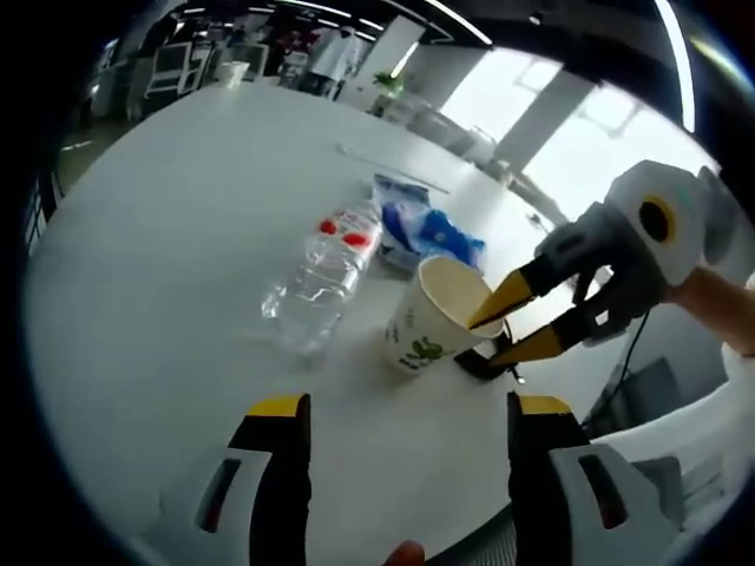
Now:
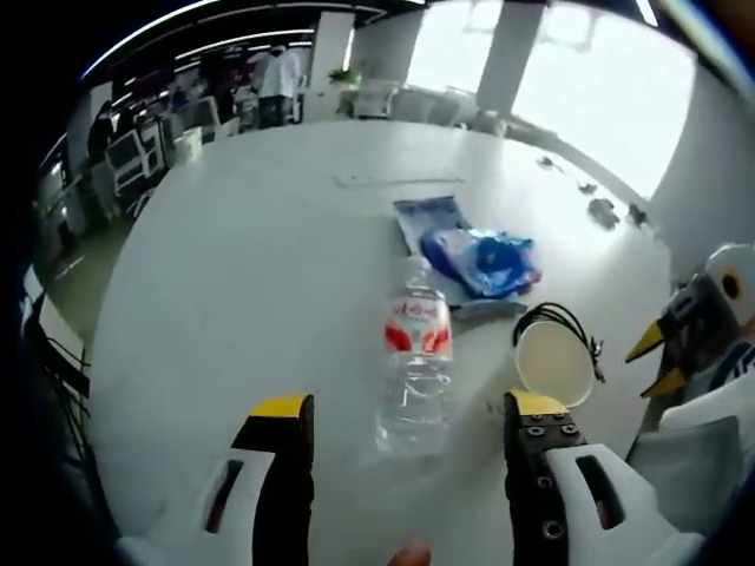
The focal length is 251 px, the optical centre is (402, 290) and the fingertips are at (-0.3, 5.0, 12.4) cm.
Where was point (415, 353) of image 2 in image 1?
[335, 238]
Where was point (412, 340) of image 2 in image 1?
[337, 230]
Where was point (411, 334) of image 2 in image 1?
[338, 227]
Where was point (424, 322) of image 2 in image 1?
[354, 227]
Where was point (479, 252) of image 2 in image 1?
[428, 221]
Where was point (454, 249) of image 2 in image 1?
[409, 214]
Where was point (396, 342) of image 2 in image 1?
[322, 228]
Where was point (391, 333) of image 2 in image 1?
[322, 223]
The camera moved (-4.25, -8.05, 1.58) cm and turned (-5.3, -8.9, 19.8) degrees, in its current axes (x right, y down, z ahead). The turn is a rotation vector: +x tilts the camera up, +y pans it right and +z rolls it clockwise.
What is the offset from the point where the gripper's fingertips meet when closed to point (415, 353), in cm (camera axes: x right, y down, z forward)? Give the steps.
Match in image 1: (335, 238)
Lens distortion: small
With the camera's turn undone = (335, 238) rotated by (5.3, 8.9, -19.8) degrees = (357, 235)
Shift in y = 235 - 353 = -118 px
Pixels from centre = 235 - 290 = -55 px
Depth = (focal length × move down - pixels from centre × move ahead) / shift = (251 × (-8.05) - (-55) × 1.58) / (-118) = (-2020.55 - (-86.9)) / (-118) = -1933.65 / (-118) = 16.4 cm
Right of the camera = (x - centre x) × depth / focal length = (415 - 402) × 16.4 / 251 = 0.8 cm
Down from the camera = (y - centre y) × depth / focal length = (353 - 290) × 16.4 / 251 = 4.1 cm
From the fingertips = (right, down, depth) - fingertips = (0.8, 4.1, 16.4) - (-0.3, 5.0, 12.4) = (1.1, -0.9, 4.0) cm
Would closing now pinch that exact spot? no
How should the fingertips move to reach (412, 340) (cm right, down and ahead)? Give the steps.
Match in image 1: (337, 230)
Lens distortion: small
With the camera's turn undone = (337, 230) rotated by (5.3, 8.9, -19.8) degrees = (356, 227)
Shift in y = 227 - 340 = -113 px
Pixels from centre = 227 - 290 = -63 px
Depth = (focal length × move down - pixels from centre × move ahead) / shift = (251 × (-8.05) - (-63) × 1.58) / (-113) = (-2020.55 - (-99.54)) / (-113) = -1921.01 / (-113) = 17.0 cm
Right of the camera = (x - centre x) × depth / focal length = (412 - 402) × 17.0 / 251 = 0.7 cm
Down from the camera = (y - centre y) × depth / focal length = (340 - 290) × 17.0 / 251 = 3.4 cm
From the fingertips = (right, down, depth) - fingertips = (0.7, 3.4, 17.0) - (-0.3, 5.0, 12.4) = (1.0, -1.6, 4.6) cm
Would closing now pinch that exact spot? no
